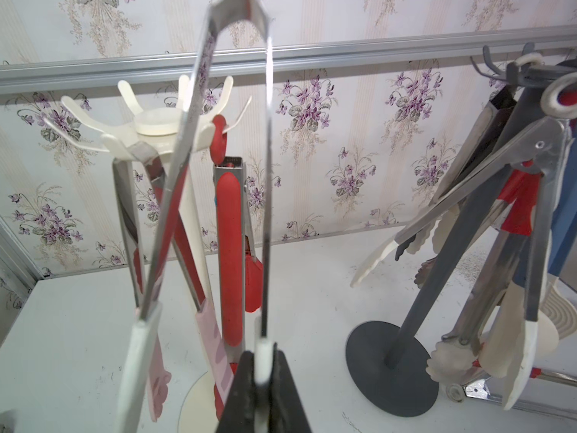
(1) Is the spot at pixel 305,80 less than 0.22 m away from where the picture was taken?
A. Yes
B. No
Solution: B
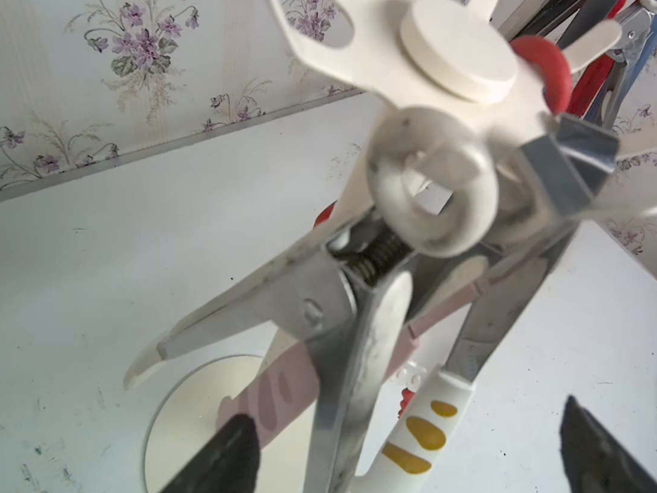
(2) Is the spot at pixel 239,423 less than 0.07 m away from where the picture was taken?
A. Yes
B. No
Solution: B
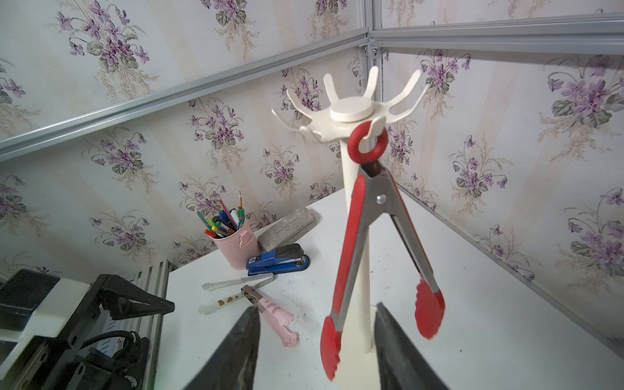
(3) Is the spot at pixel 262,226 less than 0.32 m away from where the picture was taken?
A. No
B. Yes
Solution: A
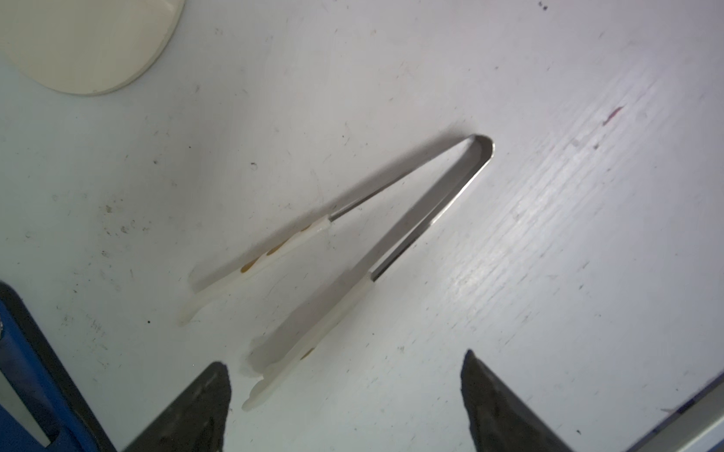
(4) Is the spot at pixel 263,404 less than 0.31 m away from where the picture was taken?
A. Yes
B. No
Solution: A
